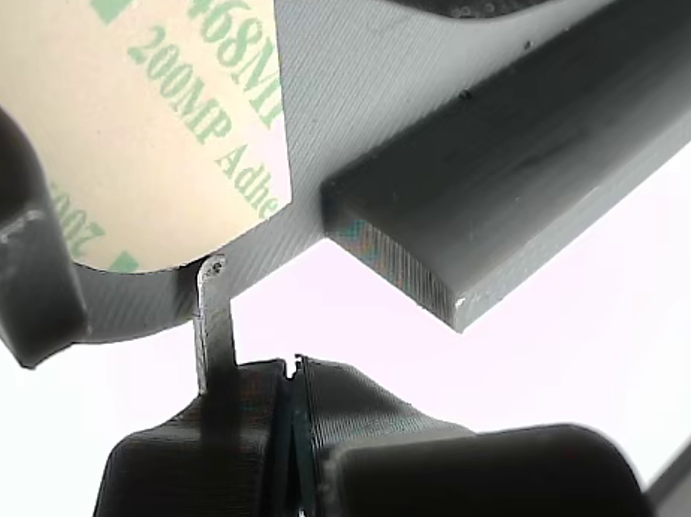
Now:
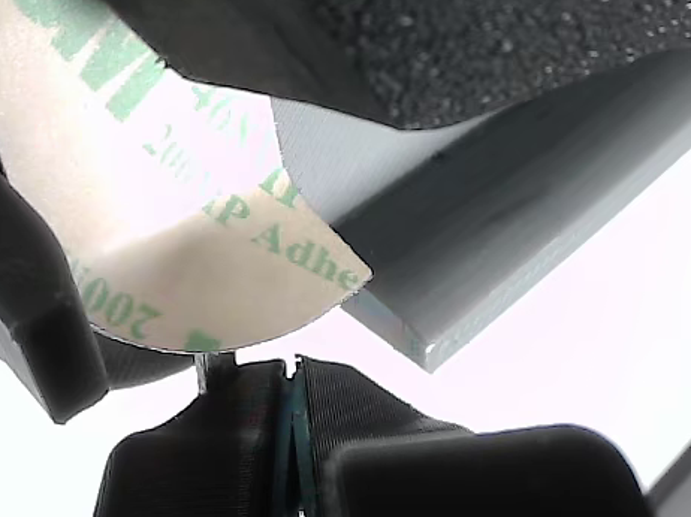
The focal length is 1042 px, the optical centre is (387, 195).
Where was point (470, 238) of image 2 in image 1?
[502, 183]
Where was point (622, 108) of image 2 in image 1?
[665, 53]
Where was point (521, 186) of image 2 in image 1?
[557, 129]
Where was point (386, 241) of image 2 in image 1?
[409, 184]
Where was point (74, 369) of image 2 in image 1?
[42, 303]
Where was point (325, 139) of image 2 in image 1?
[344, 66]
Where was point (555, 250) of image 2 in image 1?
[595, 200]
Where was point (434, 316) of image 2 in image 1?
[463, 266]
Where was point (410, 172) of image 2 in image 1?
[436, 111]
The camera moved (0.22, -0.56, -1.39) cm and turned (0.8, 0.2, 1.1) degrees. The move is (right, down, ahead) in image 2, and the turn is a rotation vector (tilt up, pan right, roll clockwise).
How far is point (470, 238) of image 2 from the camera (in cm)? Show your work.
In image 1: (502, 183)
Lens distortion: small
Without the rotation = (502, 183) rotated by (-0.8, -0.2, -1.1) degrees = (498, 195)
Parallax in y = 195 - 238 = -43 px
Pixels from centre = 195 - 195 = 0 px
Depth = (focal length · move down - pixels from centre · move ahead) / parallax = (1042 · (-0.56) - 0 · (-1.39)) / (-43) = (-583.52 - 0) / (-43) = -583.52 / (-43) = 13.6 cm
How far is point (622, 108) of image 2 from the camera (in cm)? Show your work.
In image 1: (665, 53)
Lens distortion: too large to triangulate
Depth by eye ≈ 15.2 cm
